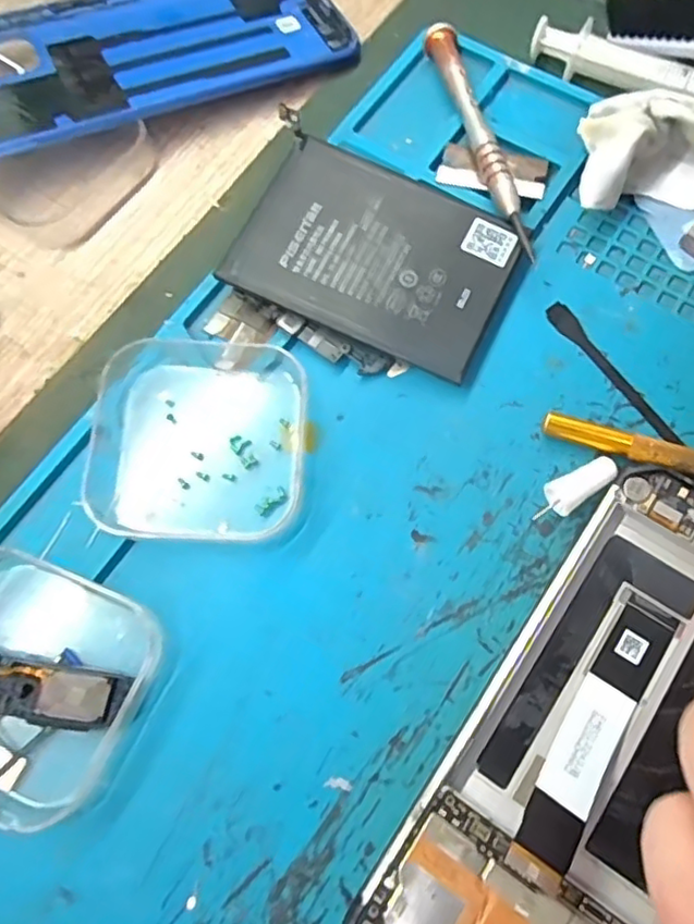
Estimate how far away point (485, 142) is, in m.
0.241
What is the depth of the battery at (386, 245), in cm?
22.8
